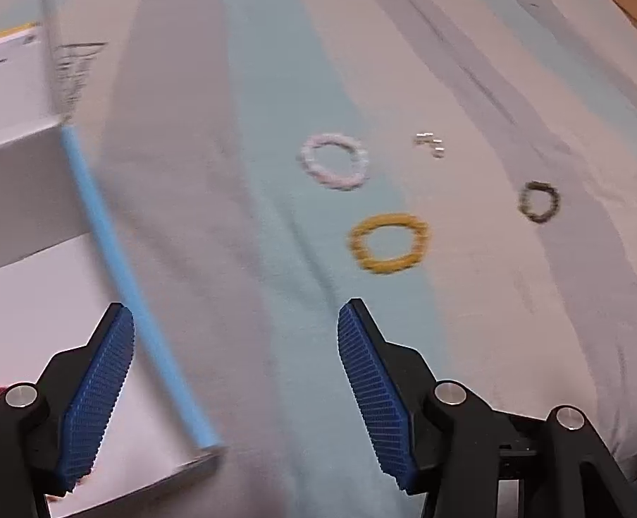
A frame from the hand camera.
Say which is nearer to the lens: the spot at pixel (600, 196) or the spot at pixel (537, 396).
spot at pixel (537, 396)
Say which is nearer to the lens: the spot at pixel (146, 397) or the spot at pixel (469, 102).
spot at pixel (146, 397)
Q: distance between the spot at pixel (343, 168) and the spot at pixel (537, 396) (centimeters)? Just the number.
27.9
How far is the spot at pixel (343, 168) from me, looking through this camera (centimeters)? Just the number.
41.5
